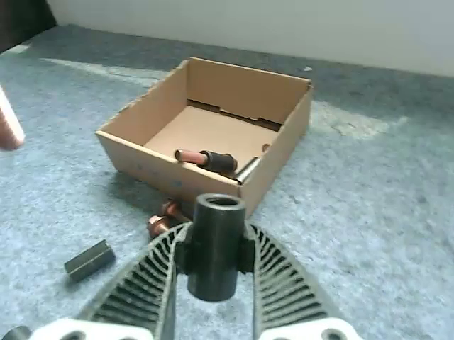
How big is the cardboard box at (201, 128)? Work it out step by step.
Actual span ≈ 17.1 cm
Opposite edges: (121, 110), (291, 150)
Apparent span = √((291 - 121)² + (150 - 110)²) = 175 px
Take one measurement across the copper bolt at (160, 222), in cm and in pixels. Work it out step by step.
Actual span ≈ 1.8 cm
Opposite edges: (148, 229), (168, 219)
Apparent span = √((168 - 148)² + (229 - 219)²) = 22 px
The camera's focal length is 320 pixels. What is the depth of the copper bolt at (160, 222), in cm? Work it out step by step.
Distance from the camera = focal length · actual span / apparent span = 320 · 1.8 / 22 = 26.2 cm
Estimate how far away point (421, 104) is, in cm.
35.6
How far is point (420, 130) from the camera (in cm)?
32.6
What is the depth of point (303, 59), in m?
0.453
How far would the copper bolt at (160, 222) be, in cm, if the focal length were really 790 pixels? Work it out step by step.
Distance from the camera = focal length · actual span / apparent span = 790 · 1.8 / 22 = 64.6 cm
